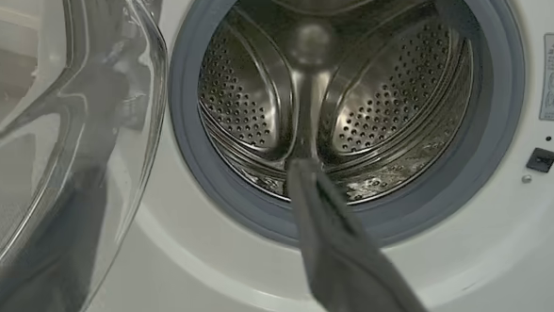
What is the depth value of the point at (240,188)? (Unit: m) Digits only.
0.489
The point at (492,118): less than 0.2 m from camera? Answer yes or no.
No
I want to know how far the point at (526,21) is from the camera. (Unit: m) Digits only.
0.398
